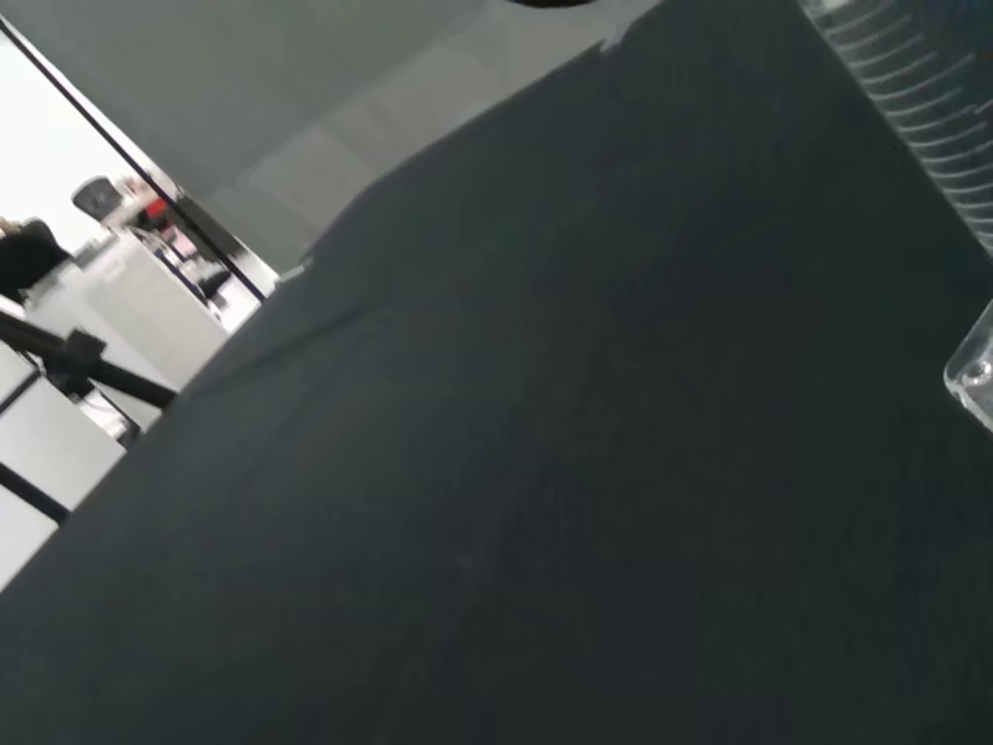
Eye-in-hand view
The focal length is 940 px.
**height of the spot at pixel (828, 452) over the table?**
0.0 cm

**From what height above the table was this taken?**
15.7 cm

